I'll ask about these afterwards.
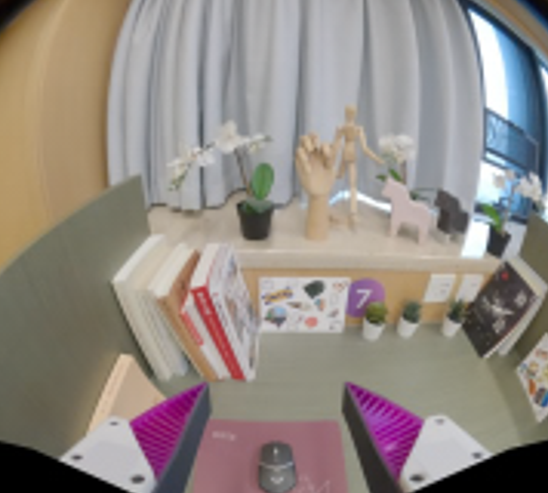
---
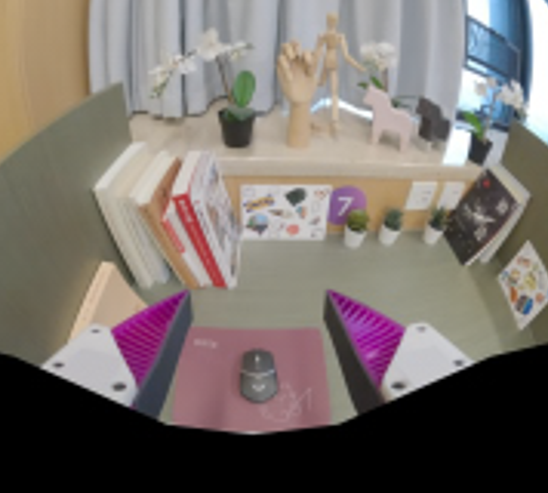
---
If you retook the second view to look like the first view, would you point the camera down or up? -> up
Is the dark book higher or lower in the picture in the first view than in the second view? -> lower
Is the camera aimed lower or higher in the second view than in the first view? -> lower
